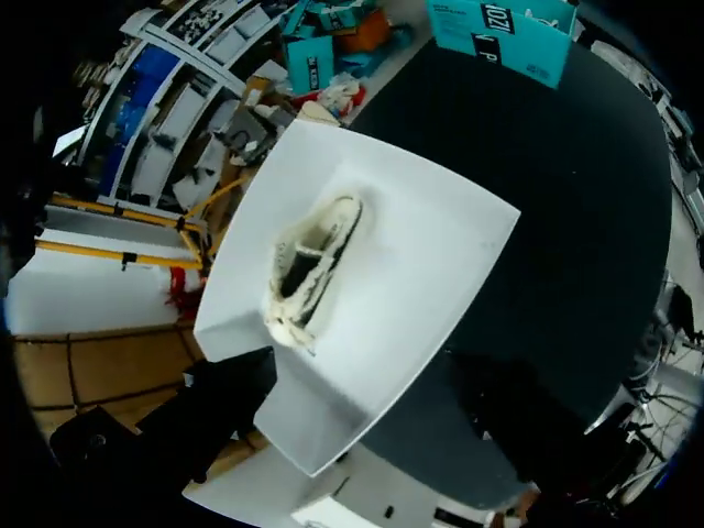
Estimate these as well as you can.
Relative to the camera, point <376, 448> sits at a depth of 32 cm.
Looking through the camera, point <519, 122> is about 26 cm away.
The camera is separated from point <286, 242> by 31 cm.
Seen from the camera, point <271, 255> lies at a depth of 39 cm.
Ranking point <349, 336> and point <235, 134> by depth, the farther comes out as point <235, 134>.
